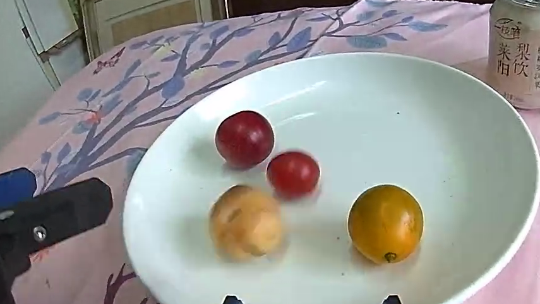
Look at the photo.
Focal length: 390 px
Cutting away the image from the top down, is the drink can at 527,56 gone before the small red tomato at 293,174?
yes
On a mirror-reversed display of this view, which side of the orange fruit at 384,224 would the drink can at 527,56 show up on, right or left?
left
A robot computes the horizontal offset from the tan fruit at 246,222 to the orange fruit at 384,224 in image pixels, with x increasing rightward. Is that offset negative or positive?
positive
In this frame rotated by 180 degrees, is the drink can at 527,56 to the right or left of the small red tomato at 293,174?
left
